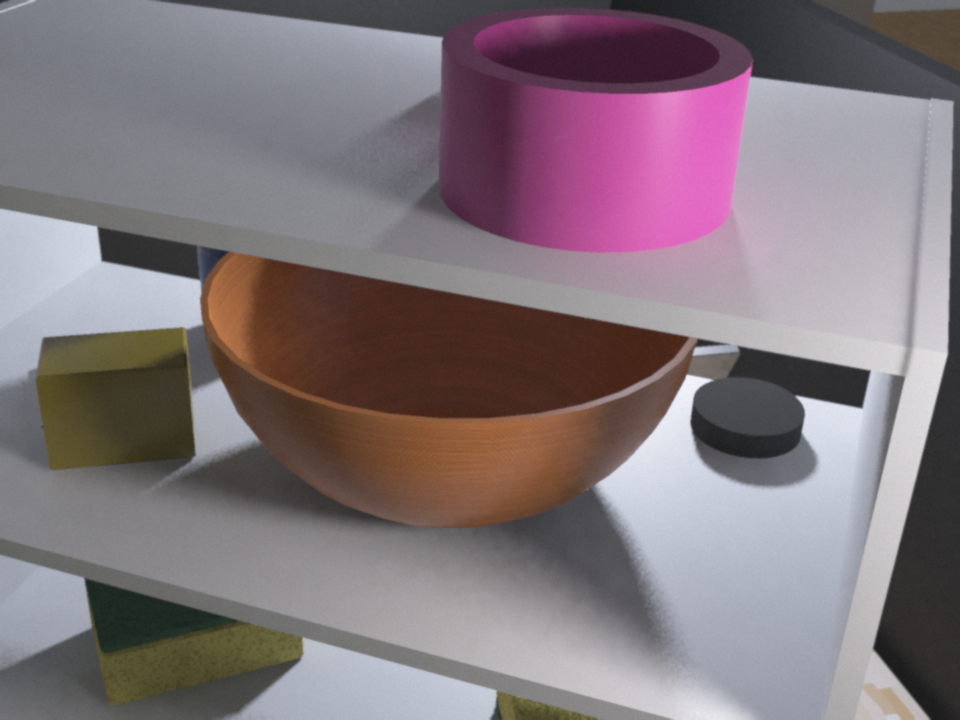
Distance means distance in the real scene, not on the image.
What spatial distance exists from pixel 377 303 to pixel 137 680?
217 millimetres

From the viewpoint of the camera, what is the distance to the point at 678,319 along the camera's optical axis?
0.338 metres

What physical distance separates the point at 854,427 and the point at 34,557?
357 millimetres

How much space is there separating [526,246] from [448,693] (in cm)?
32.1

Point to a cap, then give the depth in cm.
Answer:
(747, 417), 54.8 cm

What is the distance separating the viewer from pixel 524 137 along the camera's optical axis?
1.159 feet

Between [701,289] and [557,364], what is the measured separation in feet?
0.725

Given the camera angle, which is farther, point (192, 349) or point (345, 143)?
point (192, 349)

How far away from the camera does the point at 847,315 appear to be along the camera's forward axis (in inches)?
13.19

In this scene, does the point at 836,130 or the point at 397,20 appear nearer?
the point at 836,130

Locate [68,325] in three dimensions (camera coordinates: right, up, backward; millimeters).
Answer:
(-208, 17, -625)

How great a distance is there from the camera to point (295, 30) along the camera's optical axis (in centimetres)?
56.6

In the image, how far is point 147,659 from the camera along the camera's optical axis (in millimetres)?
594

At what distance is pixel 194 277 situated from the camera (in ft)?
4.113

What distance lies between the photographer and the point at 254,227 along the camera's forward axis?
1.221 feet

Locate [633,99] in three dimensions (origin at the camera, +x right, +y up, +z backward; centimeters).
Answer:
(4.2, 7.2, -34.3)

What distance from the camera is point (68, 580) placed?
681 mm

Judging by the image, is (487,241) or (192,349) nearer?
(487,241)
